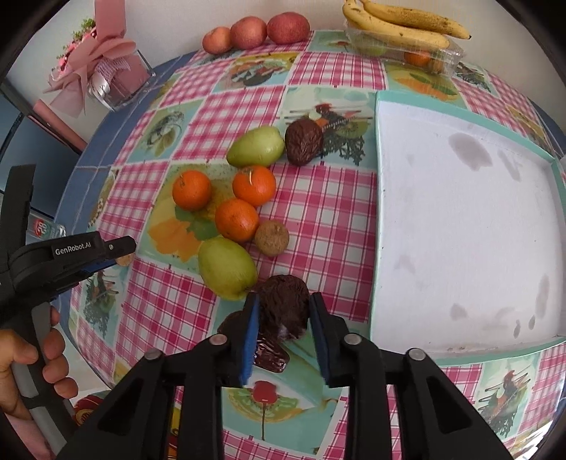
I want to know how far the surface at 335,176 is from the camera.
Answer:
17.8 centimetres
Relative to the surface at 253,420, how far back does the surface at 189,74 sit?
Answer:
17.0 centimetres
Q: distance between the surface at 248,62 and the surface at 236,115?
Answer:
15.0 centimetres
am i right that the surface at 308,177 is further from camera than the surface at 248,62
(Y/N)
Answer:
N
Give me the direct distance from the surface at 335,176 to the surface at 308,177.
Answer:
2.4 centimetres
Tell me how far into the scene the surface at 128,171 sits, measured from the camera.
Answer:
25.6 centimetres
